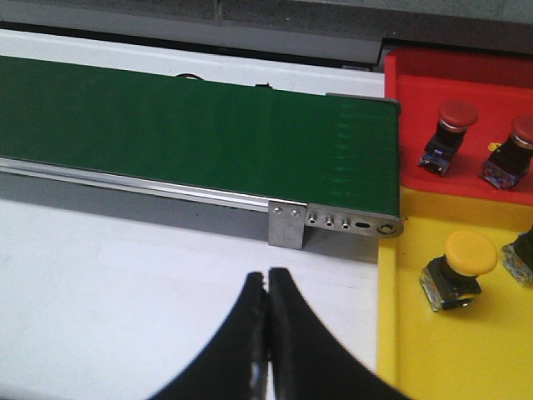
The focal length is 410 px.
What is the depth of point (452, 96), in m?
0.543
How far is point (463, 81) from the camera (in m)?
0.559
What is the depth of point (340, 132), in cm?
40.1
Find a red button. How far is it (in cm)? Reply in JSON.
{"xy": [460, 114], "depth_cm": 40.3}
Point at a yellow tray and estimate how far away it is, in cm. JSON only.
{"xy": [470, 352], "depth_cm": 33.3}
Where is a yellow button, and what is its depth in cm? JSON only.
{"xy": [470, 254], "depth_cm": 30.4}
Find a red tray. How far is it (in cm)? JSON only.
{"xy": [422, 77], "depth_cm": 56.7}
